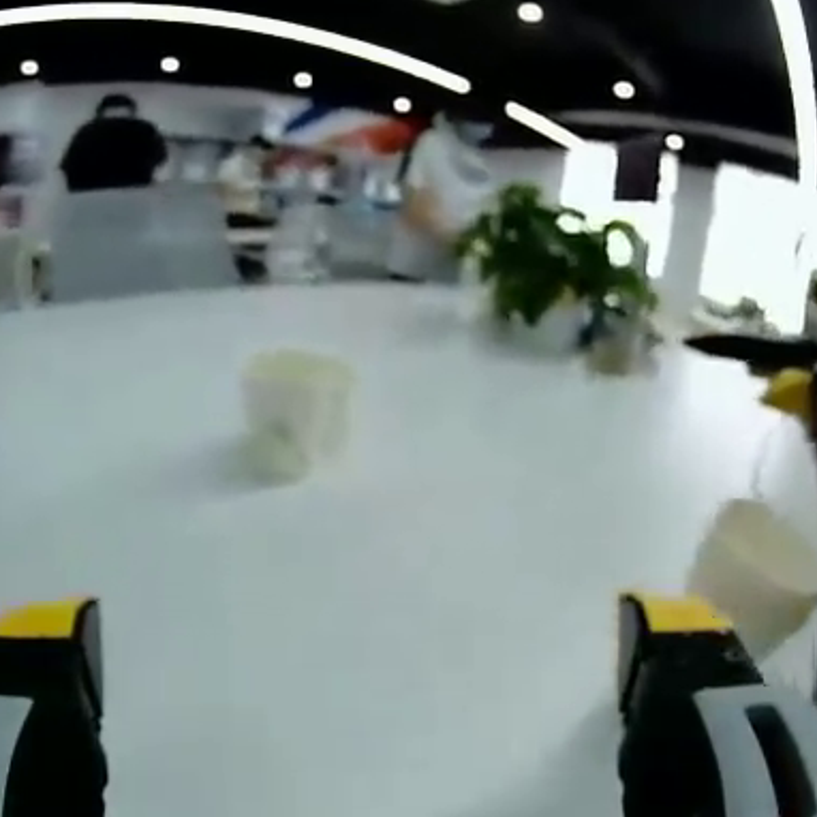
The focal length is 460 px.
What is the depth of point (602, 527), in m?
0.31
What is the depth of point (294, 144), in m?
4.73
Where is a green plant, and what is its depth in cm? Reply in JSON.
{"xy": [537, 261], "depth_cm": 68.5}
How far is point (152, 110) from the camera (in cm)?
378.8
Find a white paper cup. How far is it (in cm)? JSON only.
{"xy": [298, 390], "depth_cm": 30.2}
